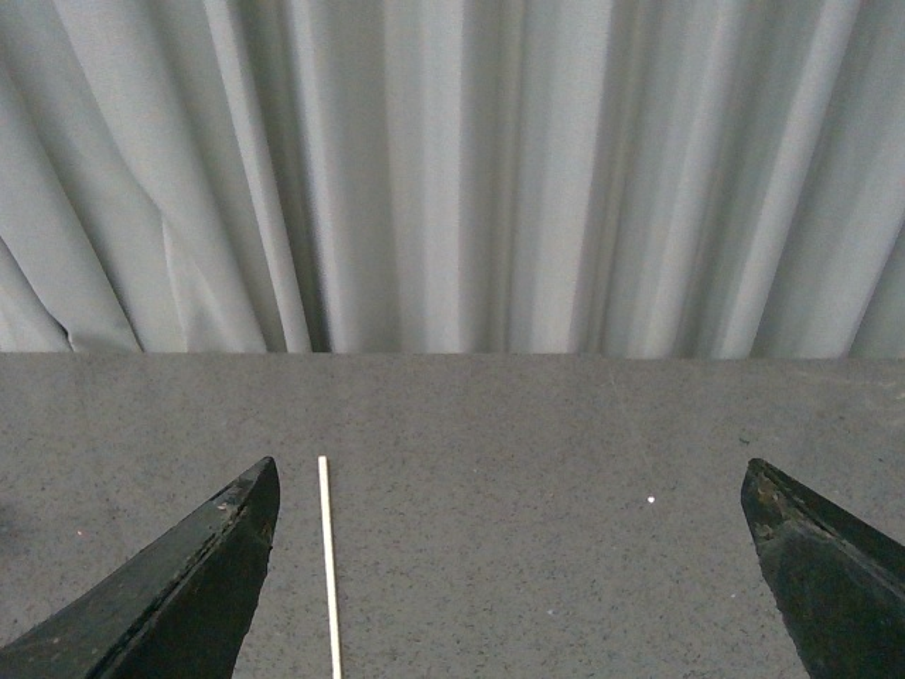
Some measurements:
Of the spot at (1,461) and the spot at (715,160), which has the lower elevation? spot at (1,461)
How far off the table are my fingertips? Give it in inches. 11
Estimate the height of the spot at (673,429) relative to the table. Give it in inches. 0
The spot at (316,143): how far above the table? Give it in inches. 10
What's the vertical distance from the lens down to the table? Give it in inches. 14
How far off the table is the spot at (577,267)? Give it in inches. 4
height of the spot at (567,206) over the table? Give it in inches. 7
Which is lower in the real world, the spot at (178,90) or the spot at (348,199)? spot at (348,199)
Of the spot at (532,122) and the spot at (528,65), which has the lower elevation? spot at (532,122)
